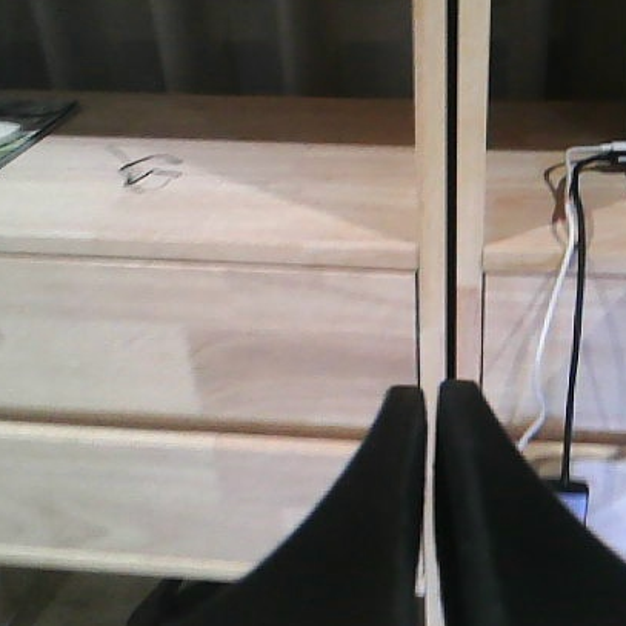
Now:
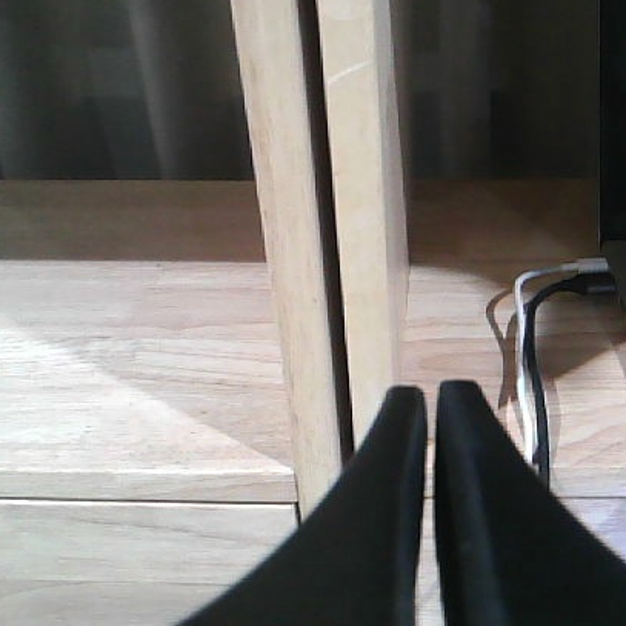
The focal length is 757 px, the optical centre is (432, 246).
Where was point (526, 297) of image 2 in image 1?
[573, 162]
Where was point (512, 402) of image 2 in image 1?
[561, 220]
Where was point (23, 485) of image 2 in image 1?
[243, 252]
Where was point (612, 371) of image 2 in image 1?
out of view
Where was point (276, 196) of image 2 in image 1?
[424, 49]
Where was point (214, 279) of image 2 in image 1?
[345, 153]
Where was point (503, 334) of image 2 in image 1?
[555, 187]
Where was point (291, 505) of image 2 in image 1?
[413, 273]
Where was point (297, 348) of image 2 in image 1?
[428, 154]
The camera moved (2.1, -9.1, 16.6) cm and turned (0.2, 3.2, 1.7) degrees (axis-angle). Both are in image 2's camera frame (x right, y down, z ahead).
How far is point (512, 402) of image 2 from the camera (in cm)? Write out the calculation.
Same point in image 1: (561, 220)
Lens distortion: small
Corrected for the turn = (561, 220) rotated by (-0.2, -3.2, -1.7) degrees = (517, 220)
Parallax in y = 220 - 402 = -182 px
Pixels from centre = 220 - 246 = -26 px
Depth = (focal length × move down - pixels from centre × move ahead) / parallax = (757 × (-9.1) - (-26) × 16.6) / (-182) = (-6888.7 - (-431.6)) / (-182) = -6457.1 / (-182) = 35.5 cm
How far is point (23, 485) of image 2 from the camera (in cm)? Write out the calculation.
Same point in image 1: (243, 252)
Lens distortion: small
Corrected for the turn = (243, 252) rotated by (-0.2, -3.2, -1.7) degrees = (198, 261)
Parallax in y = 261 - 485 = -224 px
Pixels from centre = 261 - 246 = 15 px
Depth = (focal length × move down - pixels from centre × move ahead) / parallax = (757 × (-9.1) - 15 × 16.6) / (-224) = (-6888.7 - 249) / (-224) = -7137.7 / (-224) = 31.9 cm
